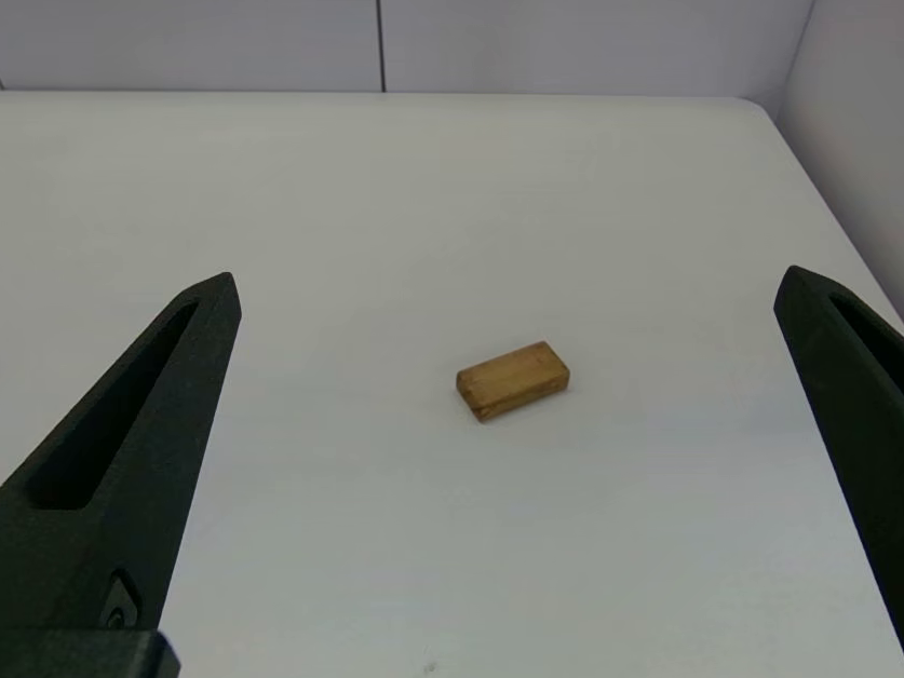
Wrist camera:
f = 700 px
Edge to edge, how wide is the rectangular block at pixel (523, 375) in centimetres? -> 3.2
How long is the rectangular block at pixel (523, 375) at its longest point in centimetres? -> 6.2
